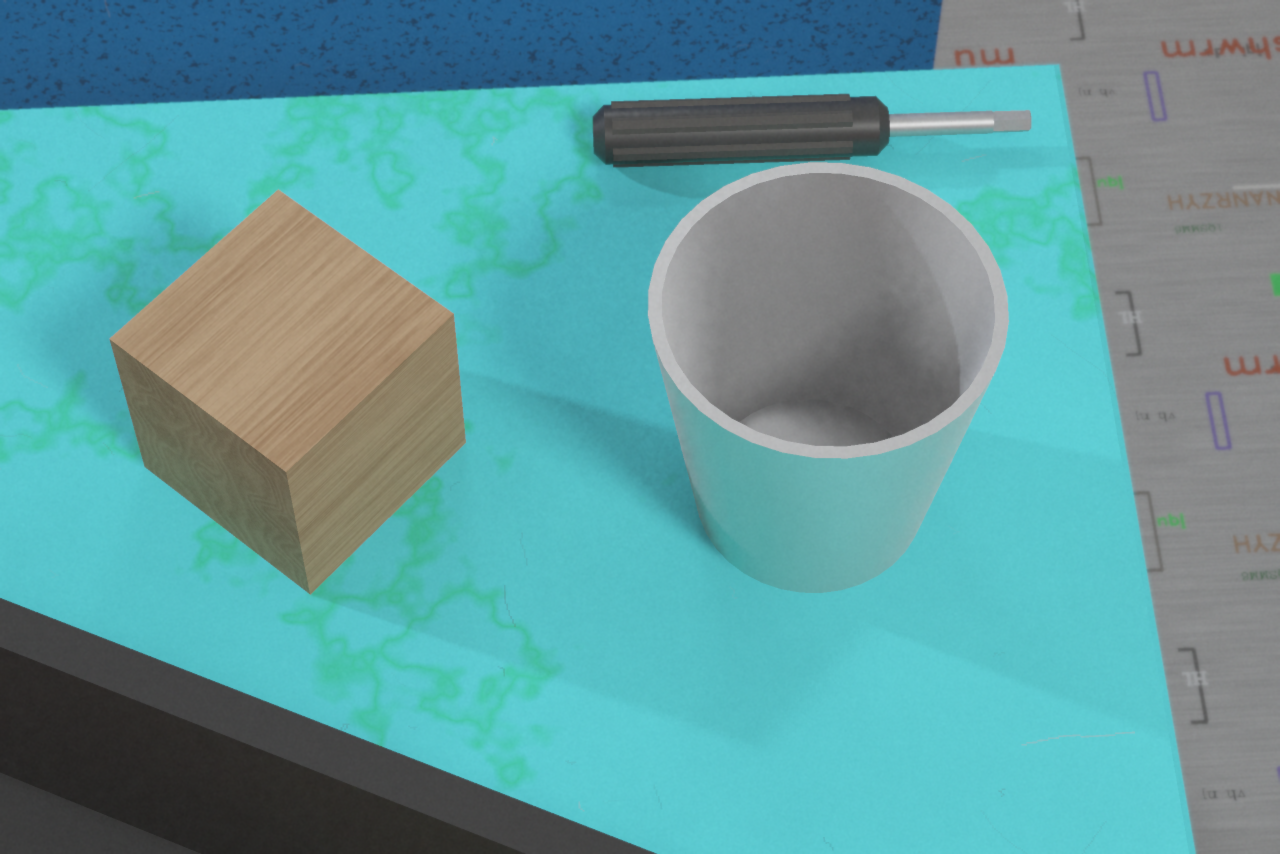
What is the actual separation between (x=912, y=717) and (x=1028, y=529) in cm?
5.9

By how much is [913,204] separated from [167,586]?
0.199m

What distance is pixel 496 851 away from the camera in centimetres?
57.7

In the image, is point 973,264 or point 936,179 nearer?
point 973,264

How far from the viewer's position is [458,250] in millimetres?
743

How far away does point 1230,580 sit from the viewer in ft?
5.690

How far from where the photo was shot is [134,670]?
1.947ft

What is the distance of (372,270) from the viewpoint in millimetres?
671

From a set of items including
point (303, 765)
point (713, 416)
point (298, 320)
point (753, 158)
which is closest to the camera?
point (303, 765)

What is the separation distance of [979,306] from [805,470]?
0.060 metres

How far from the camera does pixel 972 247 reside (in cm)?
64.5

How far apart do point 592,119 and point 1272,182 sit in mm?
1224

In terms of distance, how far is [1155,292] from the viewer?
1.848 metres

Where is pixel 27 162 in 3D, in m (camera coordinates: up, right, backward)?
(0.069, -0.161, -0.758)

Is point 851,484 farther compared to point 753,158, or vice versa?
point 753,158

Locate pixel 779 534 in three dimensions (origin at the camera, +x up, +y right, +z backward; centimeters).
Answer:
(-2.5, 3.2, -65.9)

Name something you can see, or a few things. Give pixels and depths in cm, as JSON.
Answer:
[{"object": "block", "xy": [293, 389], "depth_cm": 65.3}]

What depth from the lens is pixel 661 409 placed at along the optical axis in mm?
717
